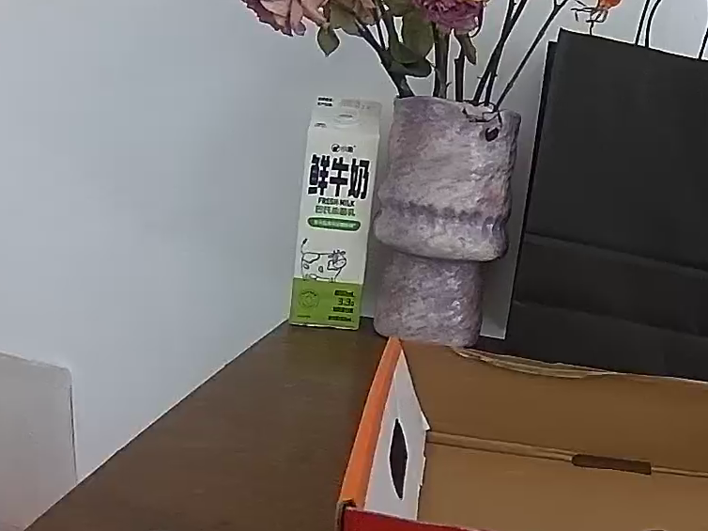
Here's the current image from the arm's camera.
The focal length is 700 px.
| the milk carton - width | 7.1 centimeters |
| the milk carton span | 23.2 centimeters |
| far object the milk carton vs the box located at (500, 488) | the milk carton |
